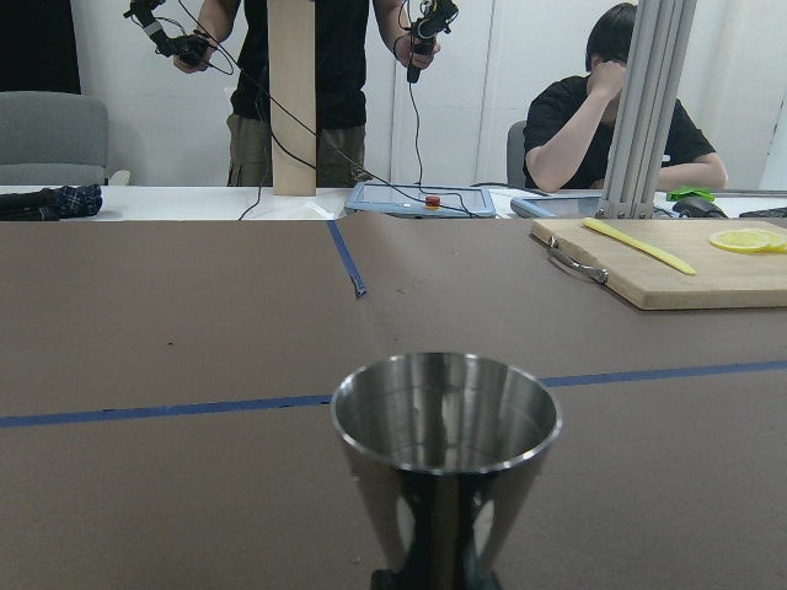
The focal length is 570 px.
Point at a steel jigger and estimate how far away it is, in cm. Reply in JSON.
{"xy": [435, 473], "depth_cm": 15.6}
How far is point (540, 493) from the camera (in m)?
0.271
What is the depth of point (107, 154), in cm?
213.9
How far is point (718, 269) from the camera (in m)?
0.546
